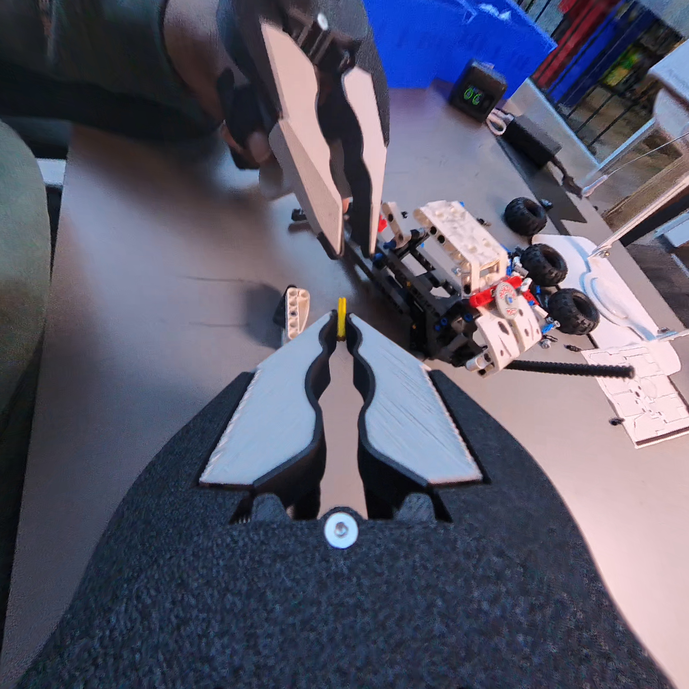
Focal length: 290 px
Depth ordering question: the spot at pixel column 486, row 476 in front of the white beam at column 294, row 309 relative to the camera? Reply YES or NO.
YES
How far into the scene is the spot at pixel column 314, row 101, counting from the camera in millimetres? Leave out the unit.
140
Compute the depth of the spot at pixel column 619, row 137 in camera coordinates. (in millimetres) Leave out the unit.
3488
Say which is more distant from the camera: the spot at pixel column 592, row 290 or the spot at pixel column 88, row 71.
spot at pixel column 592, row 290
How long would a straight line from the white beam at column 294, row 309 to the spot at pixel column 360, row 384 be in millimetres? Leave out the unit.
94
